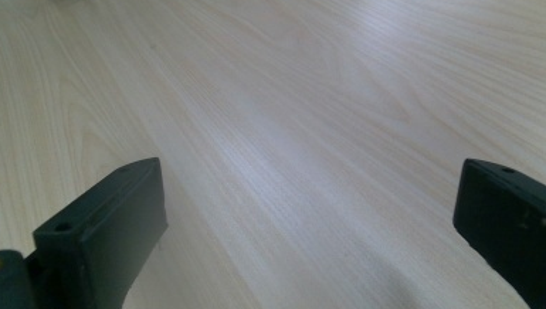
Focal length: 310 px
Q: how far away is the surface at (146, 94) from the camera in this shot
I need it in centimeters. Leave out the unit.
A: 23.8
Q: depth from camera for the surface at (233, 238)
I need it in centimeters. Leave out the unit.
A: 16.1
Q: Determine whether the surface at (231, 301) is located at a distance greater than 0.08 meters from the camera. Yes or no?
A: yes
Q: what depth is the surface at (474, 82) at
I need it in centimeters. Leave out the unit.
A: 19.5
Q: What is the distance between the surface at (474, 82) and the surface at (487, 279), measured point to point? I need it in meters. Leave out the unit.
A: 0.125
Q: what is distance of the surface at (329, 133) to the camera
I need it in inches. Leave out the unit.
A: 7.5
